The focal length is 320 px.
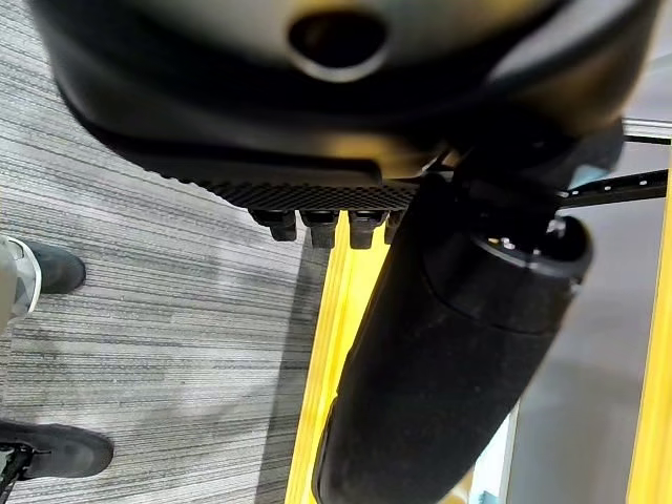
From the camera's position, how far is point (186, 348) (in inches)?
21.58

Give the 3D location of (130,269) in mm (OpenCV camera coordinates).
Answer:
(-342, 7, 496)

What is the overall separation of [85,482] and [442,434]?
2.108 feet

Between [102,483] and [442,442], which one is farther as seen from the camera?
[102,483]

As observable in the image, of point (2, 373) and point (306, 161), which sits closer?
point (306, 161)

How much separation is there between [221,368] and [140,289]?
0.20m

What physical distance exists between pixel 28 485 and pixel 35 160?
454mm

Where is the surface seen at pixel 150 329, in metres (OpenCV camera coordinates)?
(-0.323, 0.104, 0.516)

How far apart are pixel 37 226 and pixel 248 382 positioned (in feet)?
1.34

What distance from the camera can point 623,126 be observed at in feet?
0.19

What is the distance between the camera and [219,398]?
58.7cm

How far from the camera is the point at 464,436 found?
87 millimetres

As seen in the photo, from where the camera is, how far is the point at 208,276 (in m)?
0.56

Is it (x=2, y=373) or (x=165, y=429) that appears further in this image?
(x=165, y=429)

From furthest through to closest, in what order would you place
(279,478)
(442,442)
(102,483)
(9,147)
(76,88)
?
1. (279,478)
2. (102,483)
3. (9,147)
4. (442,442)
5. (76,88)

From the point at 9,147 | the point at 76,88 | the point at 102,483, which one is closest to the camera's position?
the point at 76,88

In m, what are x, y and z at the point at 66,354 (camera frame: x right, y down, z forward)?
(-0.409, 0.129, 0.457)

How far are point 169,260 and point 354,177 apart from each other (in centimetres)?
54.0

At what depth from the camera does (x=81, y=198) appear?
459 millimetres

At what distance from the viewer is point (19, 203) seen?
1.382 ft

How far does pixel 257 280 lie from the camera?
2.016 ft

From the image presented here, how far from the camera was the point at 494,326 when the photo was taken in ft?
0.24

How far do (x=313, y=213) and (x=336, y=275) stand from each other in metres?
0.39
